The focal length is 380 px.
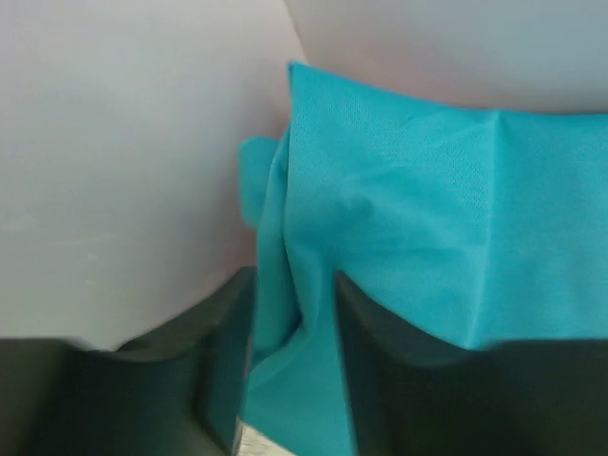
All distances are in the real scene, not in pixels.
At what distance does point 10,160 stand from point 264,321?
0.352 feet

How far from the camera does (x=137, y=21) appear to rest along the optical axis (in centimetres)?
12.8

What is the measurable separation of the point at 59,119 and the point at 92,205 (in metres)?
0.033

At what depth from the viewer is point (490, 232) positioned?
0.194 metres

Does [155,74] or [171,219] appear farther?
[171,219]

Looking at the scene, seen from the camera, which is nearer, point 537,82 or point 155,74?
point 155,74

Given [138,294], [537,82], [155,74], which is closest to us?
[155,74]

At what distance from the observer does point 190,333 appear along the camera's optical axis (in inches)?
3.20

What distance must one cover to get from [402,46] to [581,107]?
100mm

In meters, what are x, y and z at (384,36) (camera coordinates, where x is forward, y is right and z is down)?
(0.211, 0.045, -0.107)

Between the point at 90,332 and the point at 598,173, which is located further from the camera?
the point at 598,173

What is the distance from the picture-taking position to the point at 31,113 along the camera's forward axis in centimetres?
10.6

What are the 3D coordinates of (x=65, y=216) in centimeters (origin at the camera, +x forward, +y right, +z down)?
(12.7, -8.2, -0.4)

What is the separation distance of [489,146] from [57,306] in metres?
0.203

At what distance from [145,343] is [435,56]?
0.682ft

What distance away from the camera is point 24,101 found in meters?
0.104

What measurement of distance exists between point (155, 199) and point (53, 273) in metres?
0.051

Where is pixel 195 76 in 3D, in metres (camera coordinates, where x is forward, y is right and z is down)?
(0.163, -0.047, -0.066)

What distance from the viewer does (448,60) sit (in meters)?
0.209

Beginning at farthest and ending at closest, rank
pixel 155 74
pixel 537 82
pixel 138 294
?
pixel 537 82 → pixel 138 294 → pixel 155 74

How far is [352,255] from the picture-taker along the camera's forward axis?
173mm

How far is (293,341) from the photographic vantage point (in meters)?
0.167

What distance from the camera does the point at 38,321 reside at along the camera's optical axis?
5.13 inches
